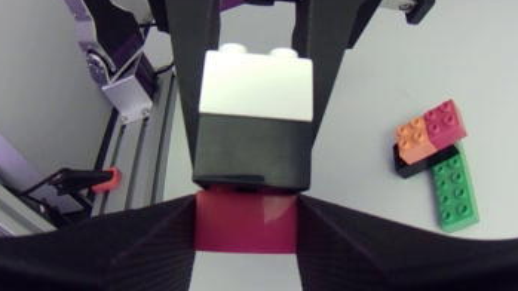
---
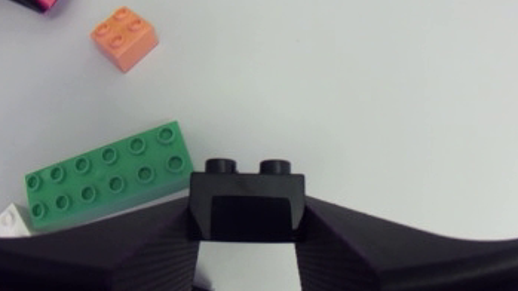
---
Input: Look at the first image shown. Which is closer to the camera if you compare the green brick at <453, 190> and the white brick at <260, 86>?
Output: The white brick.
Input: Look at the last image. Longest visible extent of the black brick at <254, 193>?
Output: ~0.034 m.
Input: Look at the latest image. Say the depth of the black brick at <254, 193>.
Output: ~0.097 m.
